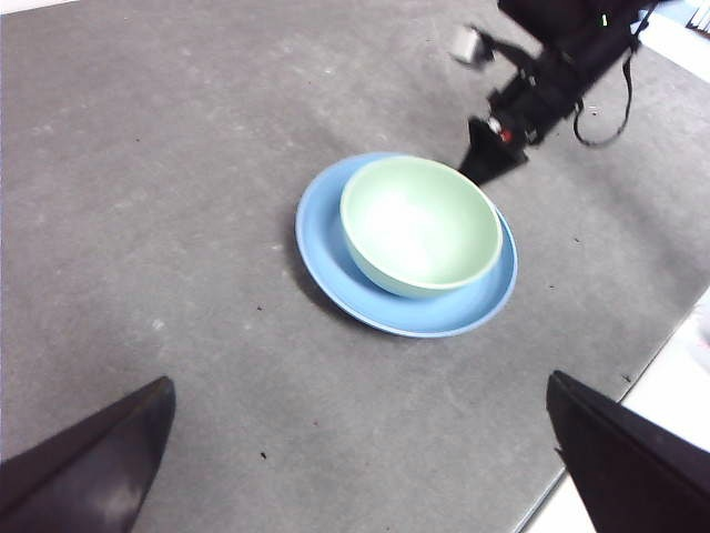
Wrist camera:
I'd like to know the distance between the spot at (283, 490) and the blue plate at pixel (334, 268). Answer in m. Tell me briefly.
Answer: Around 0.190 meters.
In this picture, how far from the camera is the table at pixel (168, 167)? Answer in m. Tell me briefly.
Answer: Close to 0.511 meters.
